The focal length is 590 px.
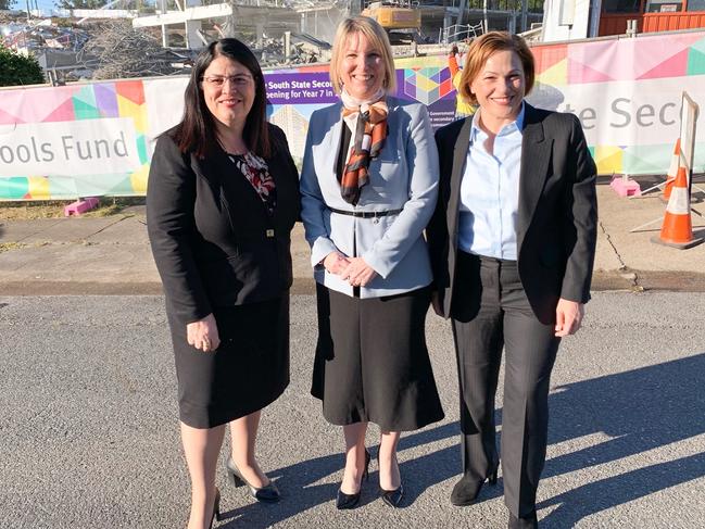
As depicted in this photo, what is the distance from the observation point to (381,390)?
2.52 m

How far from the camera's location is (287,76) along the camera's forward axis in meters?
8.09

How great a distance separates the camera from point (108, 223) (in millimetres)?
8081

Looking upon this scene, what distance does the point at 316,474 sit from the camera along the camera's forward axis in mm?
2924

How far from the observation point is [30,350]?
4405 mm

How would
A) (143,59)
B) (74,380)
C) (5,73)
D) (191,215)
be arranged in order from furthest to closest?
1. (143,59)
2. (5,73)
3. (74,380)
4. (191,215)

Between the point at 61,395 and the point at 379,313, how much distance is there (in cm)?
241

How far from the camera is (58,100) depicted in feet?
27.2

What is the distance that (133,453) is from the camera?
3.09 metres

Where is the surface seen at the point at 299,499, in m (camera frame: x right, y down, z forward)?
(-0.25, 1.09, 2.75)

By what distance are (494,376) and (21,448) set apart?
2528mm

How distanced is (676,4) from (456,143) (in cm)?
1646

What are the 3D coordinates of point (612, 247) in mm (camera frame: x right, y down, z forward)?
(2618, -175, 5982)

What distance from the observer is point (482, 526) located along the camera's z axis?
8.23 ft

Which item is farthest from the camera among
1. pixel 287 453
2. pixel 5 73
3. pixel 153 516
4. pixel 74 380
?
pixel 5 73

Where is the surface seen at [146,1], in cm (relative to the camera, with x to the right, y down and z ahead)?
(-2277, -2901, 6552)

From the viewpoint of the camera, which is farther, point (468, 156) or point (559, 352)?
point (559, 352)

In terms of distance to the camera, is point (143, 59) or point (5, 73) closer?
point (5, 73)

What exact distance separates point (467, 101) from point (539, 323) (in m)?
0.96

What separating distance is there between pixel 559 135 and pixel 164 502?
7.60ft

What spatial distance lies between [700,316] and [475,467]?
107 inches

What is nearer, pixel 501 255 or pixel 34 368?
pixel 501 255

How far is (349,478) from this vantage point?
269 cm
